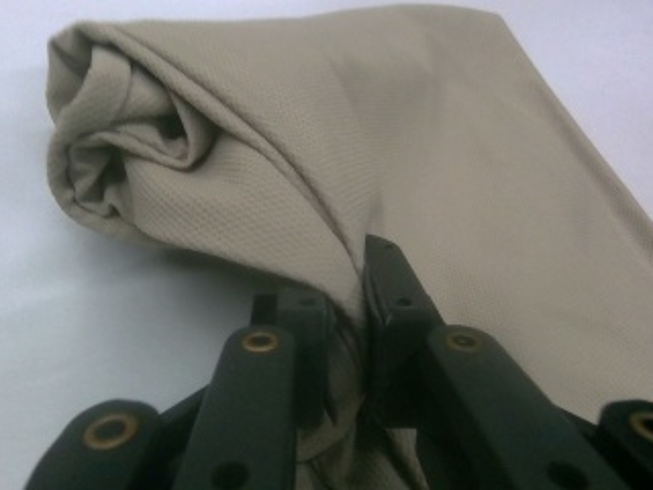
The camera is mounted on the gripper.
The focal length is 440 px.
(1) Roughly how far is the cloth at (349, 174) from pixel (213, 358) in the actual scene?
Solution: 5.6 centimeters
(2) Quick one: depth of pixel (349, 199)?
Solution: 9.4 centimeters
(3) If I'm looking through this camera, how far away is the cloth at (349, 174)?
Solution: 9.7 centimeters
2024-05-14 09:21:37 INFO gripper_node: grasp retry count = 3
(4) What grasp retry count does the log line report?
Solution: The log line reports a grasp retry count of 3.
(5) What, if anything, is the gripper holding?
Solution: The gripper is holding a bunched part of a beige fabric between its jaws.
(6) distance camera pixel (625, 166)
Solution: 22.5 centimeters
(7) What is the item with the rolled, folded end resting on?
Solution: It is resting on a plain white surface.
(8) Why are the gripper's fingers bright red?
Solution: They are black, not bright red.
